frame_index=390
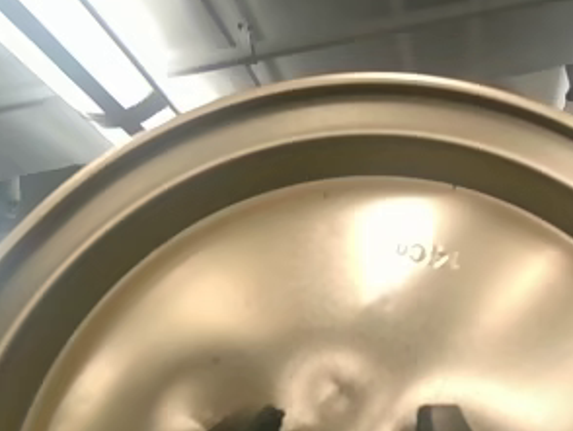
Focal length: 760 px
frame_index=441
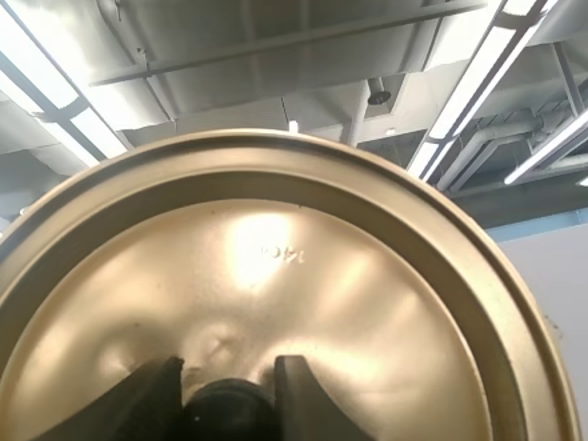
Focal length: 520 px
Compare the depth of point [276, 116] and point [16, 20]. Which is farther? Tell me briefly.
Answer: Point [276, 116] sits farther back.
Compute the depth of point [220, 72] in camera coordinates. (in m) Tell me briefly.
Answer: 2.30m from the camera.
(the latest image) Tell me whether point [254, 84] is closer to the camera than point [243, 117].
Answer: yes
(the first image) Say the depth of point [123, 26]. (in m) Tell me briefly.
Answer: It's about 2.15m away.
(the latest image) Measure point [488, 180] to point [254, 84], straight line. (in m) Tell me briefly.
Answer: 3.27m or so.
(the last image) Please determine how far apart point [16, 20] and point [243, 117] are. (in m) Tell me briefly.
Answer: 1.53m
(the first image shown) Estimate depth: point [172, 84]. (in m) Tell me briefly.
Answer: That's 2.38m.
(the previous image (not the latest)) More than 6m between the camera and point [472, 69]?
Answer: no
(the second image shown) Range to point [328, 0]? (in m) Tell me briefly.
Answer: Point [328, 0] sits about 2.02m away.
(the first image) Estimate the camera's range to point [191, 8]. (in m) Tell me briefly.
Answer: It's roughly 2.11m from the lens.
